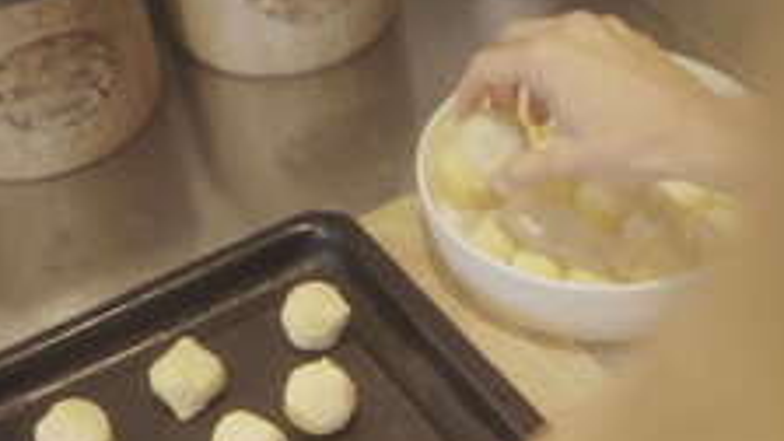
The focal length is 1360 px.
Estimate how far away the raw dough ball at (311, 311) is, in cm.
74.0
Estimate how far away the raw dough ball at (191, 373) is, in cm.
72.0
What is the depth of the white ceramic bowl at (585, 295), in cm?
72.7
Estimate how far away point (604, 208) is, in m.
0.739
